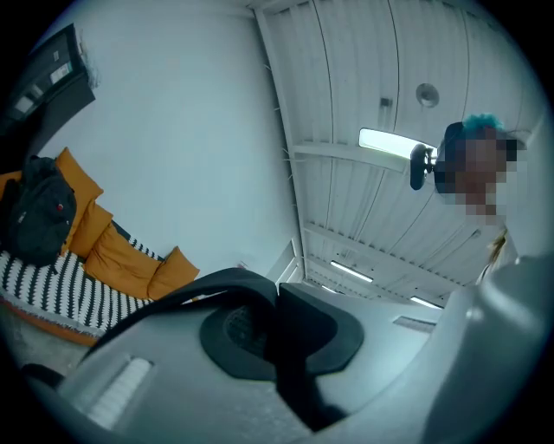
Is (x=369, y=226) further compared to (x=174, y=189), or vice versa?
(x=369, y=226)

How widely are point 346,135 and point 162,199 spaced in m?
2.233

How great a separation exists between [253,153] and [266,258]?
2067mm

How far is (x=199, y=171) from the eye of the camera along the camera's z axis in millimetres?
1133

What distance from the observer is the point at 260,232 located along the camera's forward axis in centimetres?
227.8

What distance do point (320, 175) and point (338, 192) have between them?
436 mm

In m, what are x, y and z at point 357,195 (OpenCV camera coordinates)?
(1.376, -0.421, 2.022)

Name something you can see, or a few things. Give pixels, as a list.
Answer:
- thin black strap (216, 283)

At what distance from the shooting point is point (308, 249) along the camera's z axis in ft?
14.780

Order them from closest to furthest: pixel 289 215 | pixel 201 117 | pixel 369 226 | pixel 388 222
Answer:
pixel 201 117 → pixel 388 222 → pixel 369 226 → pixel 289 215

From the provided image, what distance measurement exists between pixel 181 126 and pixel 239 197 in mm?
1028

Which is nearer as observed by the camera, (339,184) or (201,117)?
(201,117)

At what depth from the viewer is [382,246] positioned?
7.929ft

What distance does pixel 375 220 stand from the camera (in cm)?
211.4

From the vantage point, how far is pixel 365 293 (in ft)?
13.904

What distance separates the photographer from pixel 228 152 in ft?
4.311

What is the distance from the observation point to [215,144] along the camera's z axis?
1154 mm

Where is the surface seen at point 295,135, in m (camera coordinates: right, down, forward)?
(0.284, -1.296, 1.792)
